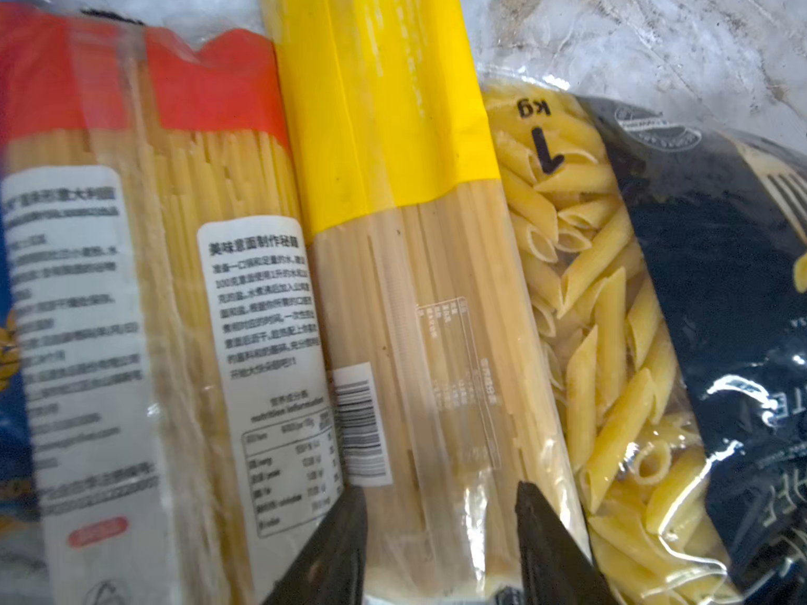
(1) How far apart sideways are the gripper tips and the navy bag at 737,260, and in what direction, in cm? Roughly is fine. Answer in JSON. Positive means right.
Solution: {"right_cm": 11}
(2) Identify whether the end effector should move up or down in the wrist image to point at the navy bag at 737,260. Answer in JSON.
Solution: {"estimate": "up"}
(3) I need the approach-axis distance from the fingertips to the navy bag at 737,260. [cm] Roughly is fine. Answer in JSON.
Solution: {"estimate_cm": 7}
